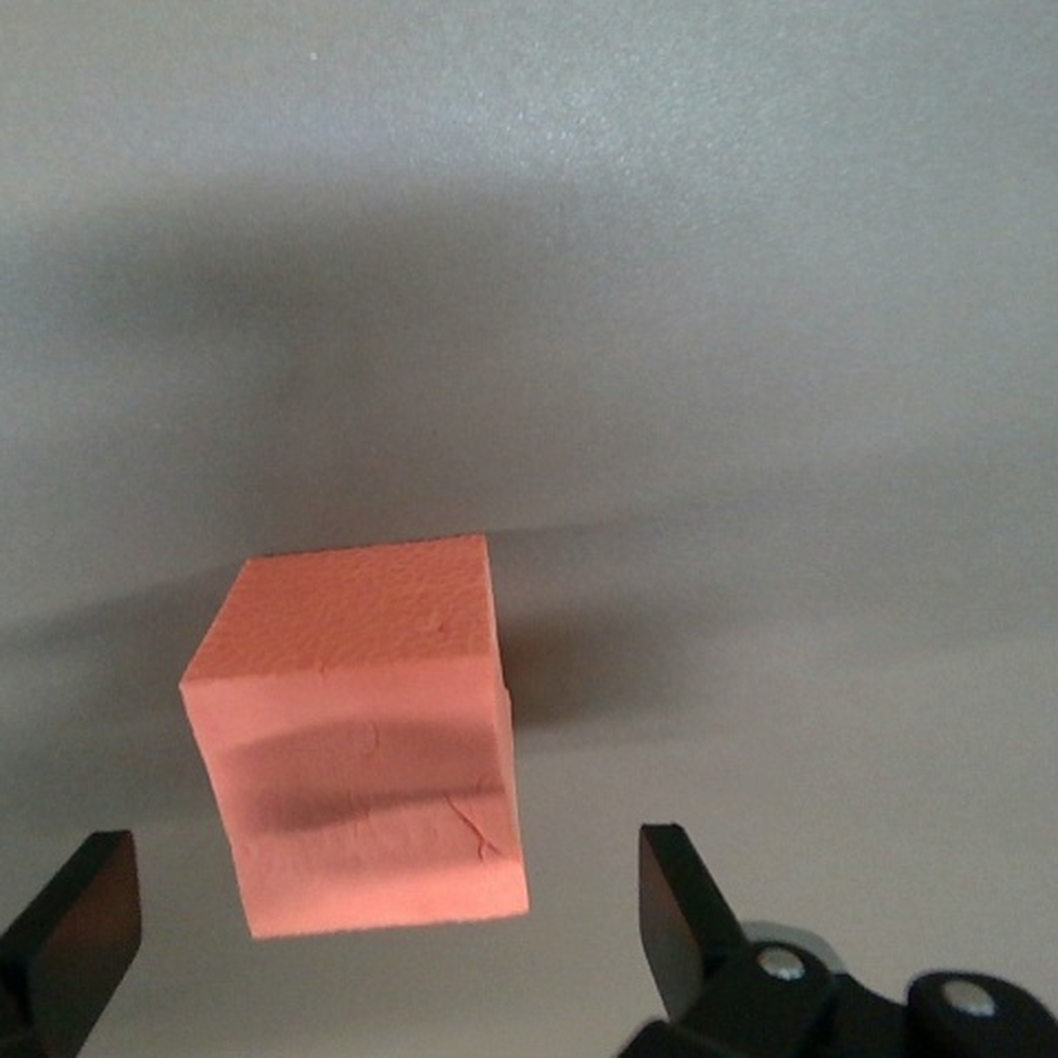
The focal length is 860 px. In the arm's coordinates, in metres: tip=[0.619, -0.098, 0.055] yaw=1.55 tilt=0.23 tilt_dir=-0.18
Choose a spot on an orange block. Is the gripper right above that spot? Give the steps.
Orange block: at (344, 695)
Where the gripper would land: (394, 812)
Gap right in the image ≈ -0.009 m
Gap up in the image ≈ 0.027 m
Image right, in the arm's axes = (cos(yaw), sin(yaw)) = (cos(1.55), sin(1.55)) = (0.021, 1.000)
Image up, in the arm's axes = (-sin(yaw), cos(yaw)) = (-1.000, 0.021)
Move = gap right · image right + gap up · image up = -0.009 · (0.021, 1.000) + 0.027 · (-1.000, 0.021) = (-0.027, -0.008) m
Goal = tip + move = (0.619, -0.098) + (-0.027, -0.008) = (0.592, -0.106) m
Distance to move = √((-0.027)² + (-0.008)²) = 0.028 m
Lined up (within 0.02 m)? 0.028 ≥ 0.02, so no
